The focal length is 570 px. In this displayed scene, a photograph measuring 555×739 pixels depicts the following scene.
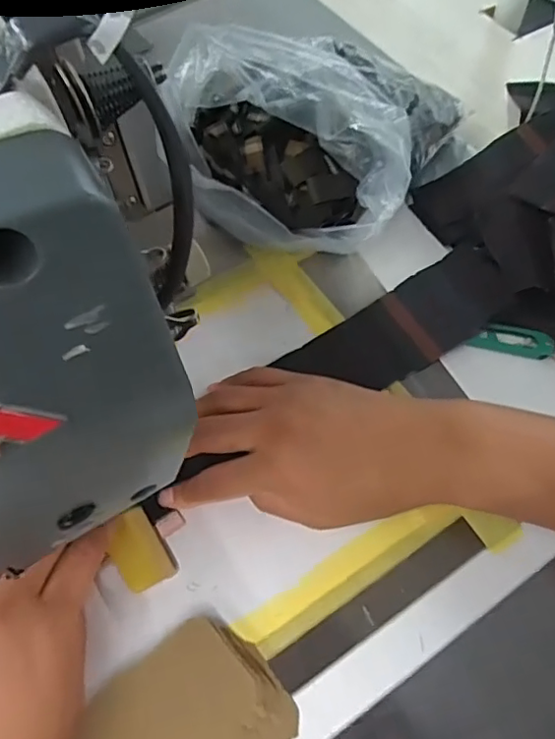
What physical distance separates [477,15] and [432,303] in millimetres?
395

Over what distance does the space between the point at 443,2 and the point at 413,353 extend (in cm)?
46.0

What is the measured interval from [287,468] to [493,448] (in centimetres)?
10.1

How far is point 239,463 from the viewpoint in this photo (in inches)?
11.95

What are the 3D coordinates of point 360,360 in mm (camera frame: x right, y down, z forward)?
(55, -6, 377)

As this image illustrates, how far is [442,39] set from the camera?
1.914 ft

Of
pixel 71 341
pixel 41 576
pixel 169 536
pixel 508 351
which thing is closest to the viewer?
pixel 71 341

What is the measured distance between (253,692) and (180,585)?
0.220 feet

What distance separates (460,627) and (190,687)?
14.2 centimetres

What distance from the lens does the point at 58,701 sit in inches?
9.67

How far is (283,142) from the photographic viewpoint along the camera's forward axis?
0.419 meters

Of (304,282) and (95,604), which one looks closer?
(95,604)

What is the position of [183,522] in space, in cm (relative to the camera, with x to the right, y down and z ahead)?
(-5.5, 8.9, 33.3)

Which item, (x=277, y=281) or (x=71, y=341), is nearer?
(x=71, y=341)

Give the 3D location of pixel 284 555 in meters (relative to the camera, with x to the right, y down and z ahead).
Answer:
(0.004, 0.107, 0.328)

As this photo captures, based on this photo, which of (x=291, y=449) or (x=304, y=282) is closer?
(x=291, y=449)

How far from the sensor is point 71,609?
27.0cm

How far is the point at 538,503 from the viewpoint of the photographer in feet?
0.904

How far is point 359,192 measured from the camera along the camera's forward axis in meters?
0.395

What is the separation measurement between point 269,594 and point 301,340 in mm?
162

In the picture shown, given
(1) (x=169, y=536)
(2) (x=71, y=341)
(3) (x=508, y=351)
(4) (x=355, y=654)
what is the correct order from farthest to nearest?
(3) (x=508, y=351)
(1) (x=169, y=536)
(4) (x=355, y=654)
(2) (x=71, y=341)

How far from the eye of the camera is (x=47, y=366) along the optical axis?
0.442ft

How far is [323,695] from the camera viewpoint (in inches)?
11.42
